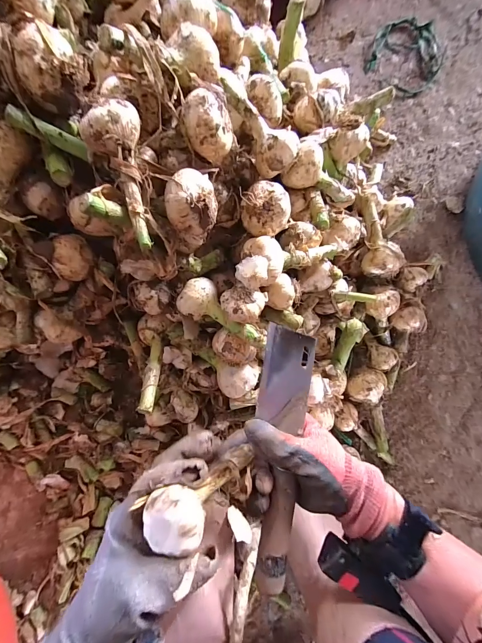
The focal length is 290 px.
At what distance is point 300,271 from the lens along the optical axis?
1.251 feet

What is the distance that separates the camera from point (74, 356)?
43.3cm

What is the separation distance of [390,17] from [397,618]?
90.6 cm

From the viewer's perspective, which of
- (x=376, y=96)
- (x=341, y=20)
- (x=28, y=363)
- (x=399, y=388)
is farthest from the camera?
(x=341, y=20)

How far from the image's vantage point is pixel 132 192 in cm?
25.8

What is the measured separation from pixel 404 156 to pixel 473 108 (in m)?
0.174

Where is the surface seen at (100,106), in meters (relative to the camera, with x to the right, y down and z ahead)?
(-0.112, -0.172, 0.235)

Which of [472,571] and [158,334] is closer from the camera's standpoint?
[472,571]

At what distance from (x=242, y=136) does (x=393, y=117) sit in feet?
1.126

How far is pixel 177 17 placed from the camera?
0.296 m

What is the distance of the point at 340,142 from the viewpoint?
37.8cm

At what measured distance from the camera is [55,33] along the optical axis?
0.780 ft

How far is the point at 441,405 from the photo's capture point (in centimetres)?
49.3

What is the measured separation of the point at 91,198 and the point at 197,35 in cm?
19.3

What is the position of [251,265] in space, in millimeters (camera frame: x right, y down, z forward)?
(11, -58, 305)

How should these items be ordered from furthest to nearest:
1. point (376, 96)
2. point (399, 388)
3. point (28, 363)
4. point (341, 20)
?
point (341, 20)
point (399, 388)
point (28, 363)
point (376, 96)

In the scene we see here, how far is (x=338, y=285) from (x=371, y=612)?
34.5 cm

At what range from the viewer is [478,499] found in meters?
0.488

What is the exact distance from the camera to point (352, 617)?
0.854ft

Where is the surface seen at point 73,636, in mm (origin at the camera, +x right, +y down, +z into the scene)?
(-117, 220, 205)

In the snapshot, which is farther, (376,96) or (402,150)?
(402,150)

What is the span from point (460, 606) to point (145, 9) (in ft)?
2.063

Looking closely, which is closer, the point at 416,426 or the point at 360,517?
the point at 360,517
